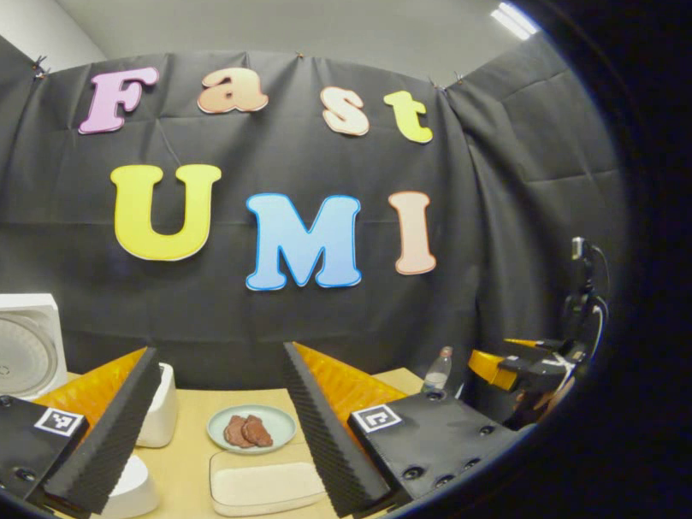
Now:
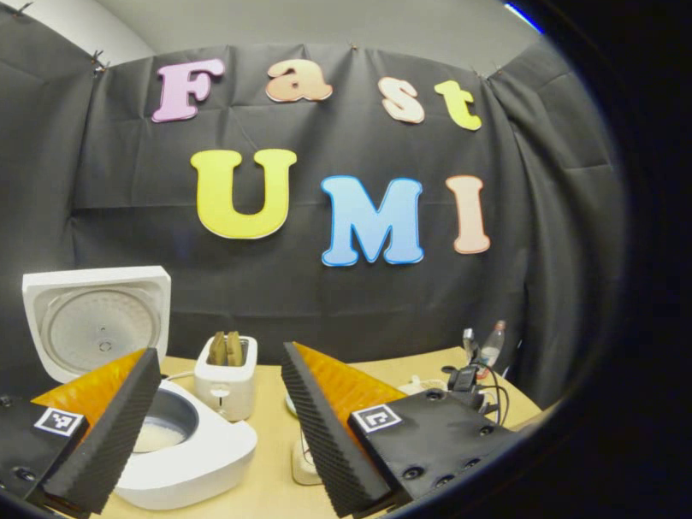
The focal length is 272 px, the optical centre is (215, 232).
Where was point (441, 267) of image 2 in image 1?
[381, 289]
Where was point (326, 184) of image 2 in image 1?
[252, 202]
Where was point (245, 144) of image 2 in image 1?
[169, 159]
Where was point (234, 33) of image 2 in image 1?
[188, 43]
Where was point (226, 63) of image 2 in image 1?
[160, 72]
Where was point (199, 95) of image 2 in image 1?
[128, 105]
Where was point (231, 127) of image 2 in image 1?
[156, 140]
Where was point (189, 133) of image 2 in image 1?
[113, 146]
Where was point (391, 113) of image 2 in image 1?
[331, 125]
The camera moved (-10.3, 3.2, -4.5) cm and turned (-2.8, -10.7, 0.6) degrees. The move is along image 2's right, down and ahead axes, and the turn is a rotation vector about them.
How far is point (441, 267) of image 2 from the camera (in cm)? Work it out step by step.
Same point in image 1: (381, 289)
Lens distortion: too large to triangulate
Depth by eye ≈ 70.0 cm
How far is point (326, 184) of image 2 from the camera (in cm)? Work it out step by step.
Same point in image 1: (252, 202)
Lens distortion: too large to triangulate
Depth by eye ≈ 84.4 cm
